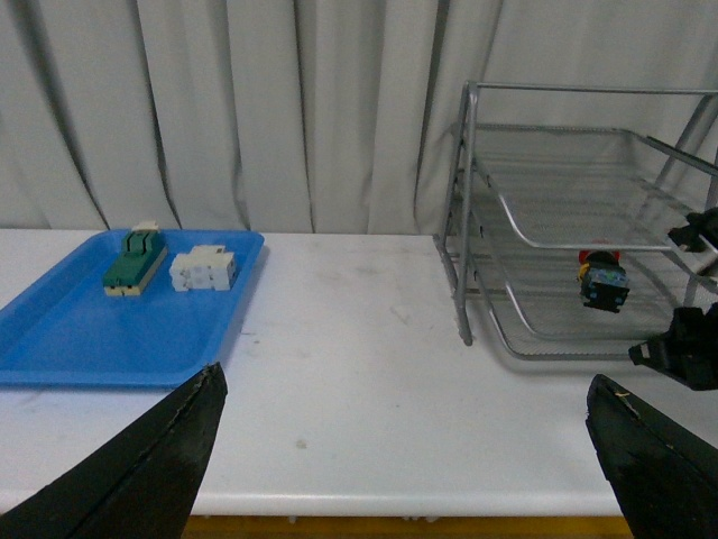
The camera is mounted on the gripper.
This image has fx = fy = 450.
Prompt: From where this photo was taken, how far away is the flat blue tray?
Response: 523 mm

Prompt: Need to know the nearer one: the button or the white table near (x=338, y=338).
Response: The button

Prompt: How wide must the gripper open to fit around the white terminal block?
Response: 85 mm

Prompt: What distance is there between the flat blue tray near (x=56, y=338) and the white table?
Response: 332 mm

